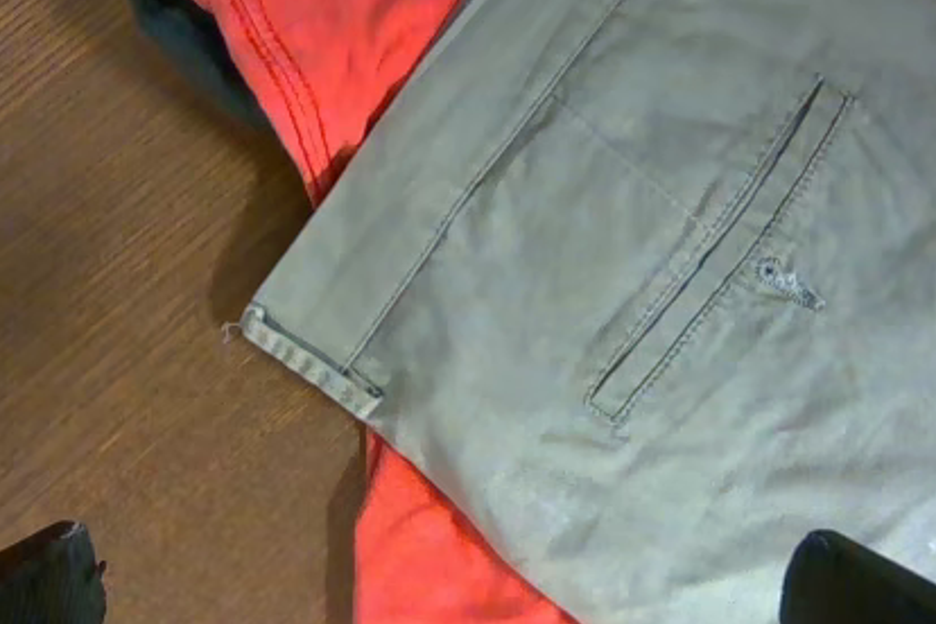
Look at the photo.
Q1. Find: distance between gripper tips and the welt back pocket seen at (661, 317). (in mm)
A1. 161 millimetres.

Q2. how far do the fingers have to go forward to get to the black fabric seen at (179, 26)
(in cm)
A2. 15.4 centimetres.

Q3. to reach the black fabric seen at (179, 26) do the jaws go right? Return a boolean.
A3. False

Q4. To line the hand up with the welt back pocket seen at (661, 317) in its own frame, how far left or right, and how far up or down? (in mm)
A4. Right by 70 millimetres, then down by 33 millimetres.

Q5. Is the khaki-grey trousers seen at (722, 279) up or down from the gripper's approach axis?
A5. Down.

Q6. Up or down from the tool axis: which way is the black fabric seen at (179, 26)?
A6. Up.

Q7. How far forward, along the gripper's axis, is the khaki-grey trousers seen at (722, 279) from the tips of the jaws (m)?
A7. 0.148 metres.

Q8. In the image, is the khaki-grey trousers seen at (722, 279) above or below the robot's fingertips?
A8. Above.

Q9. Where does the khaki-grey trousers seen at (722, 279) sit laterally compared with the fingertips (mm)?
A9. Right by 90 millimetres.

